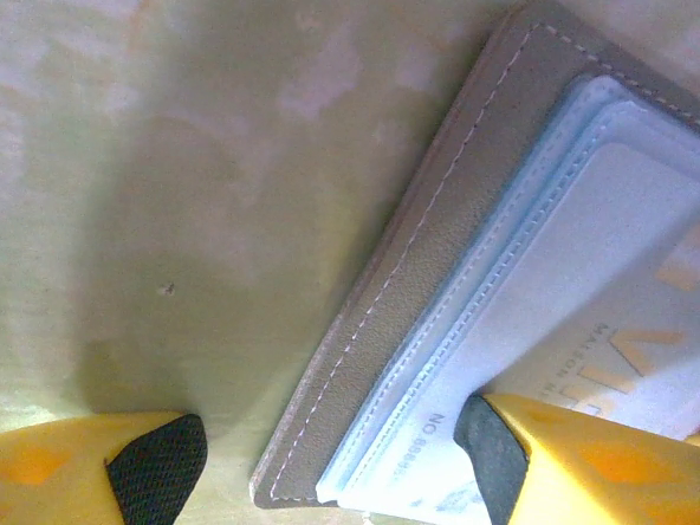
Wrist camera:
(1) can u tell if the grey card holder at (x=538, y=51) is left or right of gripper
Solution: right
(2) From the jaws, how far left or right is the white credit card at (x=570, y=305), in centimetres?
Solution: right by 4.5cm
